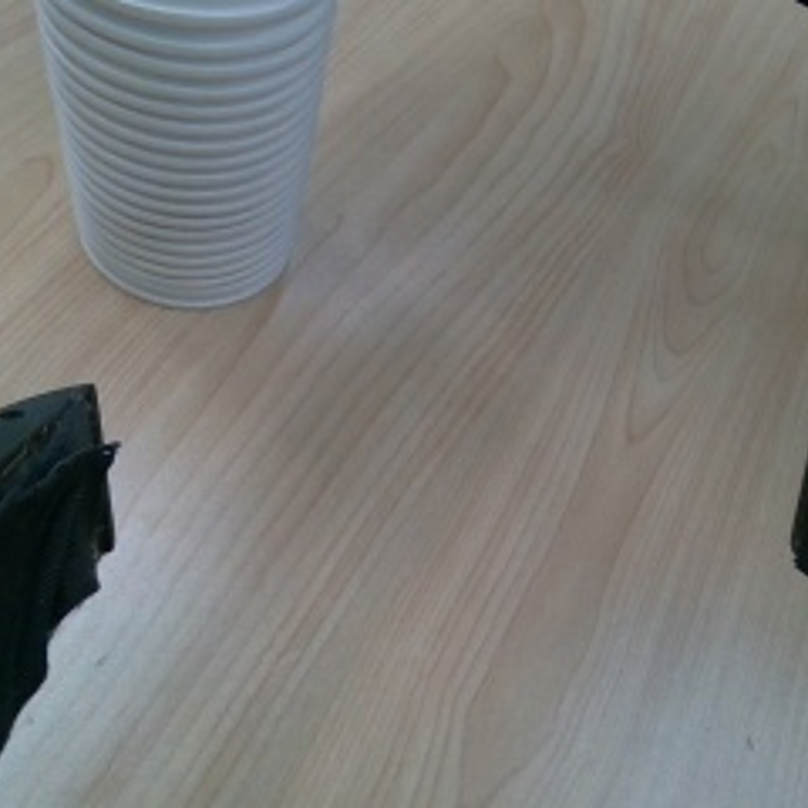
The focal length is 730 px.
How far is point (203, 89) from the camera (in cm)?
16.6
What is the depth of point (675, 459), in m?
0.245
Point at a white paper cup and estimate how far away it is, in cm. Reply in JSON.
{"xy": [186, 75], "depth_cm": 16.2}
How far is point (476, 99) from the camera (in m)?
0.320
